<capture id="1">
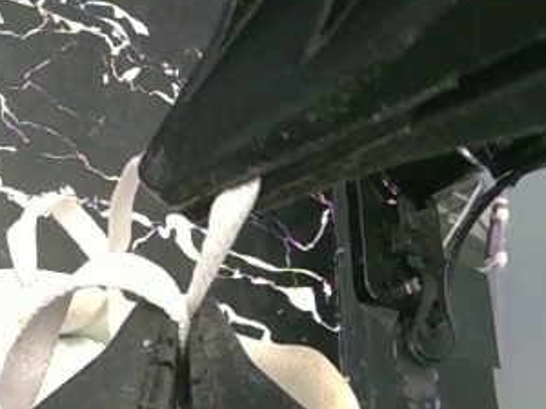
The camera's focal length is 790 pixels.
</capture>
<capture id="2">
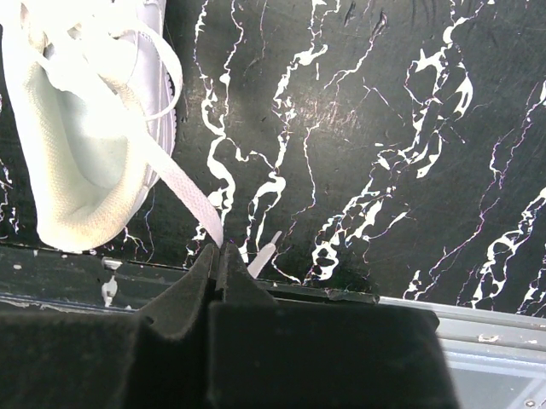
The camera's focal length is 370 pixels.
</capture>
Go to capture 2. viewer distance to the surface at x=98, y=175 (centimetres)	20.3
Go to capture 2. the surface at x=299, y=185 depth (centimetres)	30.3
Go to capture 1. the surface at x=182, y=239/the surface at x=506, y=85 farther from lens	surface at x=182, y=239
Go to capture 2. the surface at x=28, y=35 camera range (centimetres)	14.5
